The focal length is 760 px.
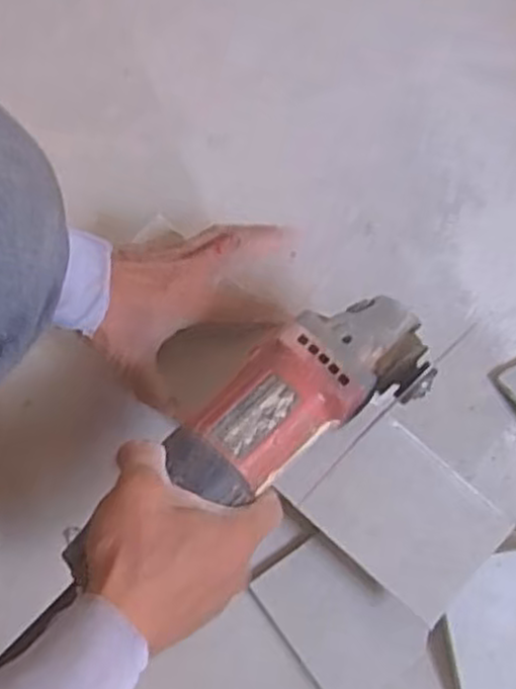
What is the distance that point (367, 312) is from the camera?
454mm

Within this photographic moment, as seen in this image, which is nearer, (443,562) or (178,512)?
(178,512)

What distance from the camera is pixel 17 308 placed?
0.297 metres

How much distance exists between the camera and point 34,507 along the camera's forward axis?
569mm

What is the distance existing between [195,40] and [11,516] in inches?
18.06

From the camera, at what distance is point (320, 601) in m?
0.541

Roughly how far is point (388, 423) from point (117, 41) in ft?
1.419

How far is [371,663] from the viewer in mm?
527

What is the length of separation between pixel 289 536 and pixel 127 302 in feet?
0.681

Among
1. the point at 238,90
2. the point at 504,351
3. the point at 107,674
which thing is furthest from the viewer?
the point at 238,90

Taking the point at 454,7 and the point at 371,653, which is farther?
the point at 454,7

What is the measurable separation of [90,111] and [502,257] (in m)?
0.375

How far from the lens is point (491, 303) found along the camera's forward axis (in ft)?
2.091

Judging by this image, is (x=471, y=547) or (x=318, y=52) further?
(x=318, y=52)

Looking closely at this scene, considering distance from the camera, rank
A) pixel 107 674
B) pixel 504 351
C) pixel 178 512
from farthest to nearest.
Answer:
1. pixel 504 351
2. pixel 178 512
3. pixel 107 674

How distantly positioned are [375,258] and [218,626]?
32.2 centimetres

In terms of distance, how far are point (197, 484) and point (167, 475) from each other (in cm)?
1.7

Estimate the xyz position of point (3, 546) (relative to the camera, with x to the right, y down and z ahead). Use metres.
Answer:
(-0.190, 0.151, 0.552)

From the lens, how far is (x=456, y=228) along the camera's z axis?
0.669 metres

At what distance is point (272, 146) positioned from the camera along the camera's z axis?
687mm

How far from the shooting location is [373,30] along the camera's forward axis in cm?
73.5

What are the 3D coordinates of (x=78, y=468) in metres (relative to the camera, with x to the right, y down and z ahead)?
(-0.141, 0.098, 0.587)

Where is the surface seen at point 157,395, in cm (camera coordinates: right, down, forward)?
(-6.9, 3.6, 51.9)
